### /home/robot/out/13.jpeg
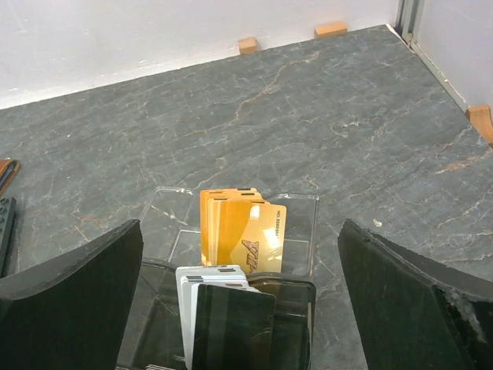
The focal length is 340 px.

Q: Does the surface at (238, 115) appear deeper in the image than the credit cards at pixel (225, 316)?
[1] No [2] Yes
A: [2] Yes
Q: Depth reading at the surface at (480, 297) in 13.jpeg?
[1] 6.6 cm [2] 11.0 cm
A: [1] 6.6 cm
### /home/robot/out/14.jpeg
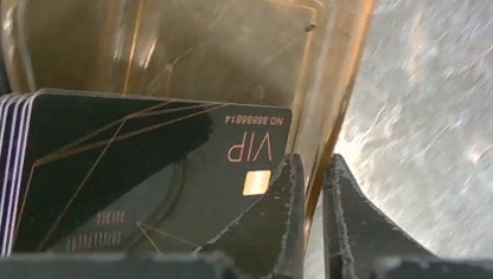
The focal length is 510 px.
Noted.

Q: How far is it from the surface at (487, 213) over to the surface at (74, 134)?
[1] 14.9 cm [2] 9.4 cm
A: [1] 14.9 cm
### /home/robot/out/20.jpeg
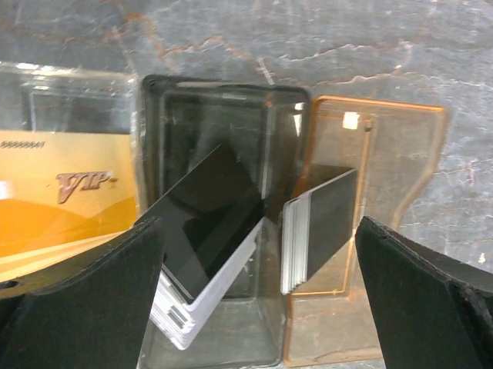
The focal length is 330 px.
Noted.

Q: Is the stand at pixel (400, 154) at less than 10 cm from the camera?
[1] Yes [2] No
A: [2] No
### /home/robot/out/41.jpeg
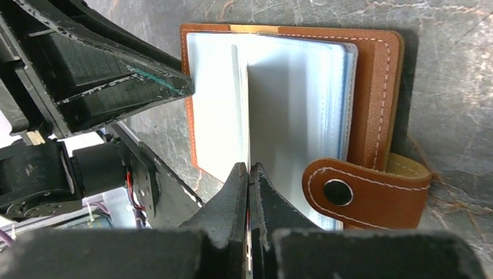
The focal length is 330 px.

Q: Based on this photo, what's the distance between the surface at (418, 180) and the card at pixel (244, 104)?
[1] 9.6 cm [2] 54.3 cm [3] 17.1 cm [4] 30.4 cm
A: [1] 9.6 cm
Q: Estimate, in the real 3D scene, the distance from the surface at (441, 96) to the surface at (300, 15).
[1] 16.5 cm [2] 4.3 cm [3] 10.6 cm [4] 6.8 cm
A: [4] 6.8 cm
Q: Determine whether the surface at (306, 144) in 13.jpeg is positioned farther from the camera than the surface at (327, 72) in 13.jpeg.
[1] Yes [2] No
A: [2] No
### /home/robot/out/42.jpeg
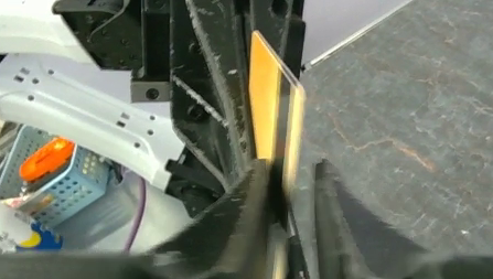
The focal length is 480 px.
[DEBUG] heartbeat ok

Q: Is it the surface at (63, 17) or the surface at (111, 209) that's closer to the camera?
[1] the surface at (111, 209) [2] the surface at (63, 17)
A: [2] the surface at (63, 17)
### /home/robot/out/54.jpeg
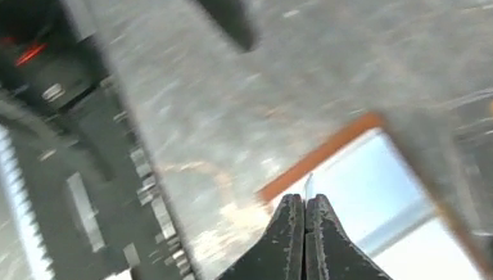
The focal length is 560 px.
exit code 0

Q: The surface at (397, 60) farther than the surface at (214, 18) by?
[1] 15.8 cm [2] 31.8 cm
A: [1] 15.8 cm
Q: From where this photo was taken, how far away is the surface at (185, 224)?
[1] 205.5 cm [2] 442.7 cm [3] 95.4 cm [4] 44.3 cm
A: [4] 44.3 cm
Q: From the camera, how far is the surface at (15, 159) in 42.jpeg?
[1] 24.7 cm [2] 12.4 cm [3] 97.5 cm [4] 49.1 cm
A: [3] 97.5 cm
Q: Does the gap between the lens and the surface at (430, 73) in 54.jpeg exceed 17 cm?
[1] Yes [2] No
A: [1] Yes
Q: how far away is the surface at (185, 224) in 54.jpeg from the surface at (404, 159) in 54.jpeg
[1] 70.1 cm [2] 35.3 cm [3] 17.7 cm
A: [3] 17.7 cm
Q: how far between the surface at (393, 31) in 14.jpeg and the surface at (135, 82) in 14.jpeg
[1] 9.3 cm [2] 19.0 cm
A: [1] 9.3 cm
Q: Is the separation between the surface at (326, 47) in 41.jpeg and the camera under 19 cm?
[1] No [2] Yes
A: [2] Yes
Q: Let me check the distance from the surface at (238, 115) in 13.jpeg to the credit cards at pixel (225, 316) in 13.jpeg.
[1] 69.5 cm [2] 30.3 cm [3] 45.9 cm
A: [2] 30.3 cm
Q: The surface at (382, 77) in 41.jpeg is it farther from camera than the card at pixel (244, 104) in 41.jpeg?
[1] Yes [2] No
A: [2] No
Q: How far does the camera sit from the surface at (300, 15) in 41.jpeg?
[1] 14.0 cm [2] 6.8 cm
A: [1] 14.0 cm
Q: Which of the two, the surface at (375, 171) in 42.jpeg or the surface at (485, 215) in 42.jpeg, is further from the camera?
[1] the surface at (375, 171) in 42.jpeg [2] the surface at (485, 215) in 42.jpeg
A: [1] the surface at (375, 171) in 42.jpeg
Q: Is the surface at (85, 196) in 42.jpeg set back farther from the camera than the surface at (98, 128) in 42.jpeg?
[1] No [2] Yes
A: [2] Yes
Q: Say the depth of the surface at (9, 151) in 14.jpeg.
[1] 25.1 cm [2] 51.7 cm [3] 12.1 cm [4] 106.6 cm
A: [3] 12.1 cm
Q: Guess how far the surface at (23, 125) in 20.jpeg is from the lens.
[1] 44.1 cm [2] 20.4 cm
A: [2] 20.4 cm
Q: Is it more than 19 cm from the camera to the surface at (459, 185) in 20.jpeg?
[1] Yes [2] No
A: [1] Yes
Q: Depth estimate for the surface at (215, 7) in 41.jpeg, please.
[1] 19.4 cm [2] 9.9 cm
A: [1] 19.4 cm
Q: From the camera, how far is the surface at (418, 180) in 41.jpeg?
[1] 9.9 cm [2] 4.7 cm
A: [1] 9.9 cm
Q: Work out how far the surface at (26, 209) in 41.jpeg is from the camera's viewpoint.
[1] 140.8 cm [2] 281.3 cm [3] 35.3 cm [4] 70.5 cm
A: [3] 35.3 cm
